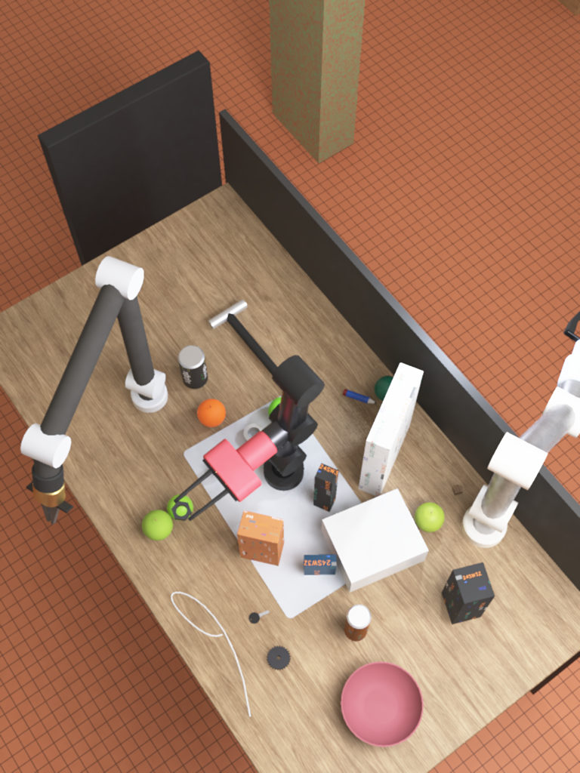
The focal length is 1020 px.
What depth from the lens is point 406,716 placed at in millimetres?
2241

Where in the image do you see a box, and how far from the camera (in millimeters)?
(374, 540), 2345 millimeters

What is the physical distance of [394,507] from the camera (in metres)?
2.380

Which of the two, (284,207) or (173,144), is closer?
(284,207)

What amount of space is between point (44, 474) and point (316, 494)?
0.641 metres

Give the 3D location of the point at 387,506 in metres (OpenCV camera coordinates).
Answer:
(0.228, 0.279, 2.382)

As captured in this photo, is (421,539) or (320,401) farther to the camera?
(320,401)

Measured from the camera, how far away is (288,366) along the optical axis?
209.4 cm

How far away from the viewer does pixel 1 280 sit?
3.778 meters

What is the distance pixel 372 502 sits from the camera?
2.386 m

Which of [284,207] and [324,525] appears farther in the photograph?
[284,207]

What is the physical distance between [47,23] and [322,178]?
1421 mm

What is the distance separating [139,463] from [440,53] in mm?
2562

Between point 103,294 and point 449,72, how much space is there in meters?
2.619

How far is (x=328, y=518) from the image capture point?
2.369 meters

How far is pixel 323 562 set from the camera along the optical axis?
7.634ft

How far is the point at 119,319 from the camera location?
7.294 feet

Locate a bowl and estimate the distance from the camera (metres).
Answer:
(382, 703), 2.261 metres

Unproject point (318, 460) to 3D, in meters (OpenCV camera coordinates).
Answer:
(0.070, 0.184, 2.520)
